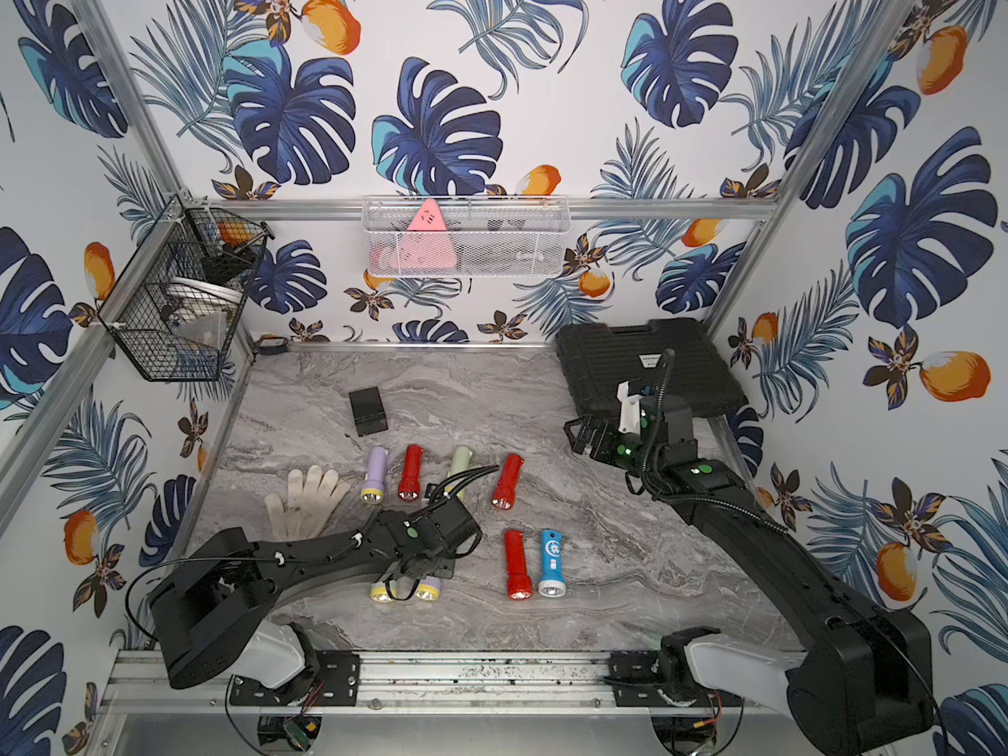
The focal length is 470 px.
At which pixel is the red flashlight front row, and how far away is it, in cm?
(521, 584), 83.6 cm
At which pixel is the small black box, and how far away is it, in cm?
(367, 405), 107.2 cm
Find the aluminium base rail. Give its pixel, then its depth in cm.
(389, 682), 77.3 cm
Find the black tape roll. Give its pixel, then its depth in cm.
(270, 343), 124.1 cm
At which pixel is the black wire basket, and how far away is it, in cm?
(174, 314), 85.0 cm
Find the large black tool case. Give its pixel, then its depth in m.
(698, 373), 1.113 m
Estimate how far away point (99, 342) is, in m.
0.698
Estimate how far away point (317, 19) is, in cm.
72.2
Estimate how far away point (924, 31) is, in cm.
67.7
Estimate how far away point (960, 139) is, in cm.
62.4
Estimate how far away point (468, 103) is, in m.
0.817
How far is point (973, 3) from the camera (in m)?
0.613
